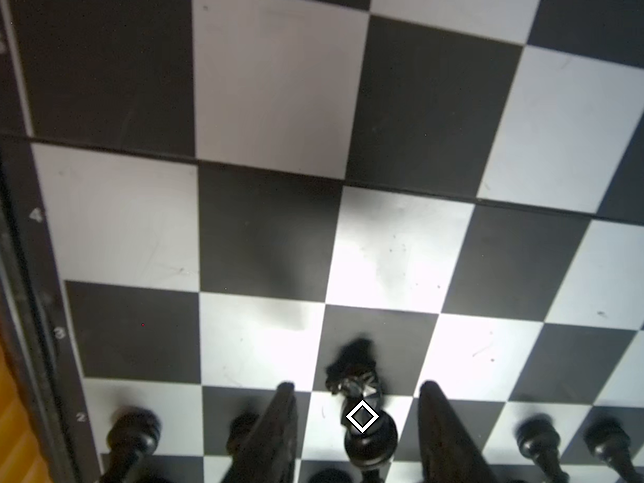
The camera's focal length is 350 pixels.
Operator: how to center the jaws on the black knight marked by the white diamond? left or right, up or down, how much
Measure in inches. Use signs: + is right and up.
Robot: +0.1, -0.8
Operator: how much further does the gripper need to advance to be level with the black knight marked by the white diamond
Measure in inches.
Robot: 0.4
